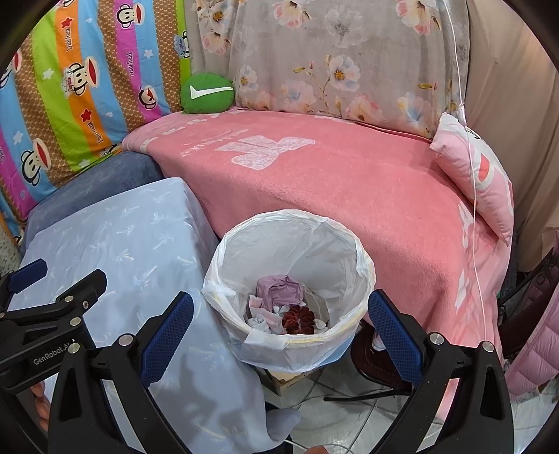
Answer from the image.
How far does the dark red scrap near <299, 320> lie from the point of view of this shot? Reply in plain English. Seen from the camera, the dark red scrap near <299, 320> lies at a depth of 415 mm.
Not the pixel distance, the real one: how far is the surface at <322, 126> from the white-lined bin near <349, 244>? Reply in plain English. The Euclidean distance from the surface at <322, 126> to the white-lined bin near <349, 244> measures 609 mm.
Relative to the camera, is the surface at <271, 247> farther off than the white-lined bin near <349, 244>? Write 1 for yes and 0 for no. 1
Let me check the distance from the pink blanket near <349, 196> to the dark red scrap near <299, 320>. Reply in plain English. The distance from the pink blanket near <349, 196> to the dark red scrap near <299, 320> is 267 mm.
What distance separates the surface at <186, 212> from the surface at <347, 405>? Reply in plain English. The distance from the surface at <186, 212> to the surface at <347, 405> is 949 mm.
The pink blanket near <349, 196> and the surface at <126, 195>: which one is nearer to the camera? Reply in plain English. Comparing the pink blanket near <349, 196> with the surface at <126, 195>, the nearer to the camera is the pink blanket near <349, 196>.
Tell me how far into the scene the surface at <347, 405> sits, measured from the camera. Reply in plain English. From the lens, the surface at <347, 405> is about 675 mm away.
